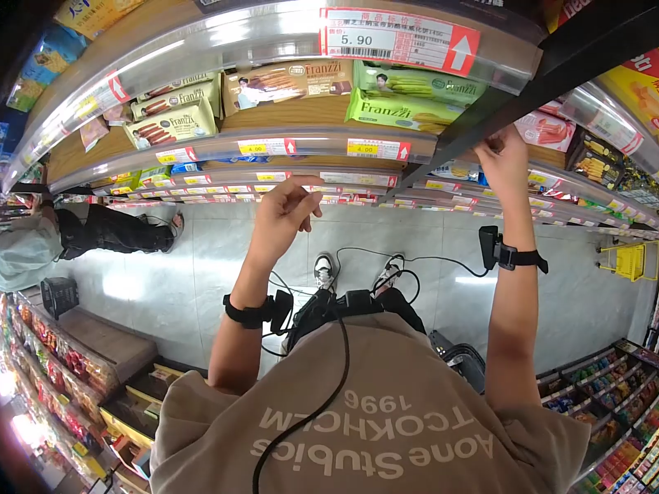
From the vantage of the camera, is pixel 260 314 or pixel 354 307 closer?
pixel 260 314

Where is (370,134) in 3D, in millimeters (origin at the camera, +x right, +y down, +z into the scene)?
(57, -166, 342)

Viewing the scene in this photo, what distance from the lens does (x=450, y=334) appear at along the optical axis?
1.457 metres

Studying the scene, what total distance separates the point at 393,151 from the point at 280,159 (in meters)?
0.327

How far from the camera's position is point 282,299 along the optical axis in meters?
0.405

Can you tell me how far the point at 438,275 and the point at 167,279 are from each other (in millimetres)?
1780

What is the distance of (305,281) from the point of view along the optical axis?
4.749 feet

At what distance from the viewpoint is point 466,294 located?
4.701 feet

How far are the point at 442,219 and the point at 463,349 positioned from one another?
0.745 meters

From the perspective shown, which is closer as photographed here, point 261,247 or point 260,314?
point 261,247

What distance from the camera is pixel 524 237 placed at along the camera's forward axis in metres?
0.276

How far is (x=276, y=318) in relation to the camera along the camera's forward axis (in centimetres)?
40.7

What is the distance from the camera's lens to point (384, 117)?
0.302 m

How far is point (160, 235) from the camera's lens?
1.325m

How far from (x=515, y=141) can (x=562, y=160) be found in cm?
20.6

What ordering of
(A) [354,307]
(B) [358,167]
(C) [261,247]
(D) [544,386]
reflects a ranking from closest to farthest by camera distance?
(C) [261,247], (A) [354,307], (B) [358,167], (D) [544,386]

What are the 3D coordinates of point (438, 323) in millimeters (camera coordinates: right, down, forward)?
(673, 483, 1431)

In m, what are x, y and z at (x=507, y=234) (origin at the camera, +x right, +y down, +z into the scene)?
(0.254, -0.019, 0.299)

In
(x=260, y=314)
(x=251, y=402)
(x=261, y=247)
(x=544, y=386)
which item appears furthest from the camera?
(x=544, y=386)

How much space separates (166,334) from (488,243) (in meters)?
2.052

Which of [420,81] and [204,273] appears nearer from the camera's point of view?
[420,81]

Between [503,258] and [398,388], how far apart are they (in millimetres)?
245

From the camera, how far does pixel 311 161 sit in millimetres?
585
